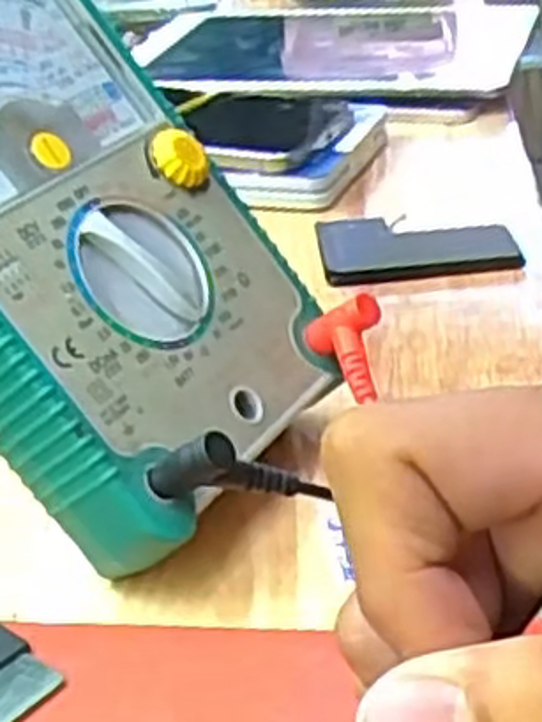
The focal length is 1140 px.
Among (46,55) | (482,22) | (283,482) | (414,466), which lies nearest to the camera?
(414,466)

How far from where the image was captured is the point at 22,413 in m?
0.274

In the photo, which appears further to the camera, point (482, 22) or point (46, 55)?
point (482, 22)

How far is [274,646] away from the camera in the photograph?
0.863 feet

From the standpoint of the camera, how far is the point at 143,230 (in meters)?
0.315

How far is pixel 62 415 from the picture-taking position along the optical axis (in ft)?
0.892

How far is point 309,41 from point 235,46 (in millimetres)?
129

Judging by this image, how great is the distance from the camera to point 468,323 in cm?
41.9

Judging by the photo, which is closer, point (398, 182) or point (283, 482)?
point (283, 482)

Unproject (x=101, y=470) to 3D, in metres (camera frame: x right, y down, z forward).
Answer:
(-0.041, 0.026, 0.274)

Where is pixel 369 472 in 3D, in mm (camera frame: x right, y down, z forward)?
(15, 17, 169)

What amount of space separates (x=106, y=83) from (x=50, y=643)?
16.2 centimetres

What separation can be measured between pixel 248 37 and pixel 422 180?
238mm

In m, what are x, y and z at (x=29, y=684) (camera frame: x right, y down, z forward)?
(-0.056, 0.075, 0.257)

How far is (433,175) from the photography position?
56.9 centimetres

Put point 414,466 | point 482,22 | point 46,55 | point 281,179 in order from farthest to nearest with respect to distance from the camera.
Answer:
point 482,22
point 281,179
point 46,55
point 414,466

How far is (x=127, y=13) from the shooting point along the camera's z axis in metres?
0.839

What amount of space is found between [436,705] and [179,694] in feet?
0.340

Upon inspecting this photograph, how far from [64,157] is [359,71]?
61.9 cm

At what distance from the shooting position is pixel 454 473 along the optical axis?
16.9cm

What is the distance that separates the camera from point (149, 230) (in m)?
0.316

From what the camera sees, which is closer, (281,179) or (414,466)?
(414,466)
